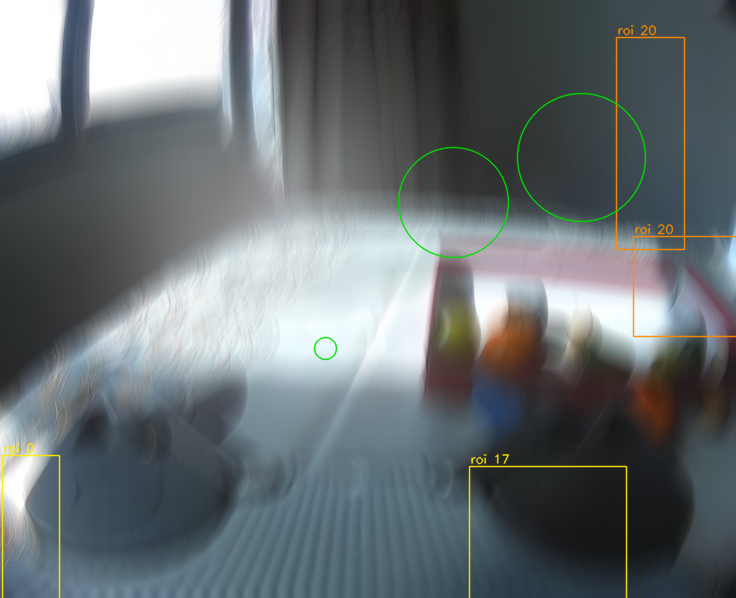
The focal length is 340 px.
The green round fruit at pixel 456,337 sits 216 mm from the camera.
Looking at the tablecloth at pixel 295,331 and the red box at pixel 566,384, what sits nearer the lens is the red box.
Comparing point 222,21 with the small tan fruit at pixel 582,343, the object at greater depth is point 222,21.
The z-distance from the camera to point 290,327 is 290 mm.
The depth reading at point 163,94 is 610 mm.
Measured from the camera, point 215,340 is 272 mm away.
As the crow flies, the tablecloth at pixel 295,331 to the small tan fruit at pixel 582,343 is 227 mm.
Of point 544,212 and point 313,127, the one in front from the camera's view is point 313,127.
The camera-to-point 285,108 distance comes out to 636 mm.
